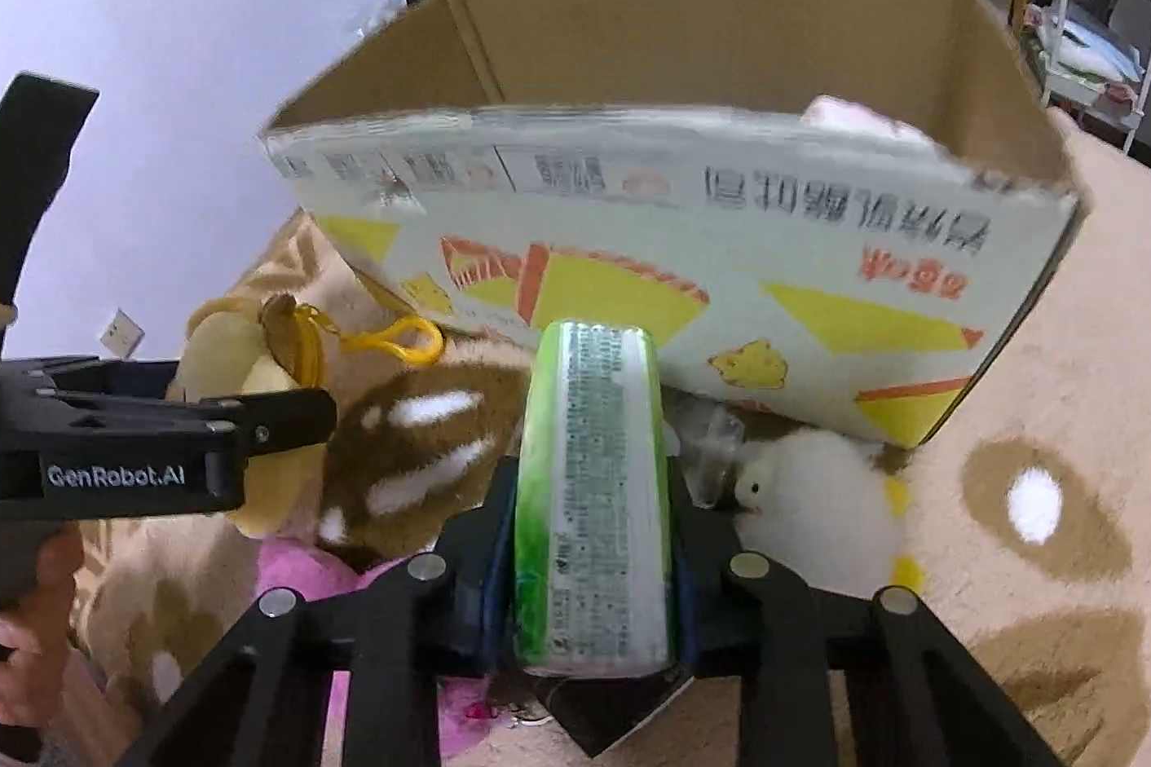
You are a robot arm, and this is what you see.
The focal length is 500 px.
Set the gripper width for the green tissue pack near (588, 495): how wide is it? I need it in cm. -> ~2.8 cm
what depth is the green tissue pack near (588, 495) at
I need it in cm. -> ~8.9 cm
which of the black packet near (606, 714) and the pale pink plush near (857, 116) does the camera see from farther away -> the pale pink plush
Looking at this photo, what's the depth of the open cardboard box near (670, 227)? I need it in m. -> ~0.107 m
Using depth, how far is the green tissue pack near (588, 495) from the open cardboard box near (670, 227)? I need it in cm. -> ~5.9 cm
